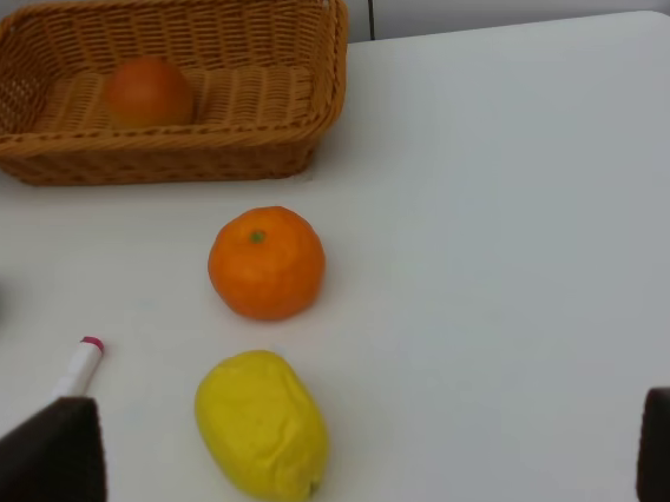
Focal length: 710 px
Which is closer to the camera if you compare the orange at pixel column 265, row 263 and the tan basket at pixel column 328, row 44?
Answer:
the orange
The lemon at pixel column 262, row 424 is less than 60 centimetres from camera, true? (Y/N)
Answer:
Y
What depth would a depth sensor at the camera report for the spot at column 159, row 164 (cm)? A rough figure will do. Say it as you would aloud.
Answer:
fifty-two centimetres
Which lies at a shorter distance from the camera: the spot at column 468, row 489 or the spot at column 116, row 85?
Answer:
the spot at column 468, row 489
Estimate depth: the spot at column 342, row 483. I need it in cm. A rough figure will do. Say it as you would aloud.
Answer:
thirty-eight centimetres
